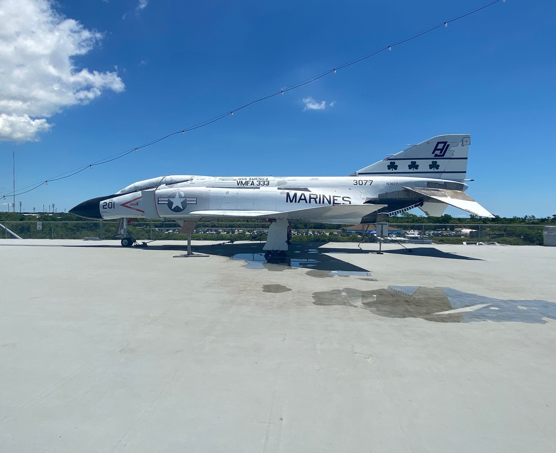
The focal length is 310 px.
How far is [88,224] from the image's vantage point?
22766 millimetres

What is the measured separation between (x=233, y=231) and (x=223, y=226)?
2.94m

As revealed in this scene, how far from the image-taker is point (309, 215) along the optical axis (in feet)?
43.4

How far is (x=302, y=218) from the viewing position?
13.8 m

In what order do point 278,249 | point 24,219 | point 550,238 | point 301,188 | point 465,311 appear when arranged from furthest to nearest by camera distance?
point 24,219
point 550,238
point 301,188
point 278,249
point 465,311

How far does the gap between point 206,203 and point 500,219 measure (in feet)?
100

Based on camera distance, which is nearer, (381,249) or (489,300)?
(489,300)

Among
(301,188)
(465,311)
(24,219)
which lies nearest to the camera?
(465,311)

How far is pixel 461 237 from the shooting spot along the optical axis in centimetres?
2159

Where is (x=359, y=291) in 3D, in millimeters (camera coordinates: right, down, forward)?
(1906, 1523, 7211)

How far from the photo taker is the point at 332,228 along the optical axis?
29.9 metres

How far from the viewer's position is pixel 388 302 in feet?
20.9

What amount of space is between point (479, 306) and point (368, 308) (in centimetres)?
232

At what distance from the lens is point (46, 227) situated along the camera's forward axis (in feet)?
72.5

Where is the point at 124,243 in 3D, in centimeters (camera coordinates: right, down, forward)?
(-832, 94, 1684)

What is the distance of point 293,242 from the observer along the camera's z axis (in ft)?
66.1

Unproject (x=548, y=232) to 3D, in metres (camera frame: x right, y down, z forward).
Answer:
(16.53, 0.38, 18.95)

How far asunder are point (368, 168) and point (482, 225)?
35.4ft

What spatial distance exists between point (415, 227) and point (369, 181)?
786 centimetres

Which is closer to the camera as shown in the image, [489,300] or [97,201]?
[489,300]

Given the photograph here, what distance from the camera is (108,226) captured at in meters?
23.0

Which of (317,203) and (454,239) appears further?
(454,239)

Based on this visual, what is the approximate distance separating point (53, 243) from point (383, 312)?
2019 cm
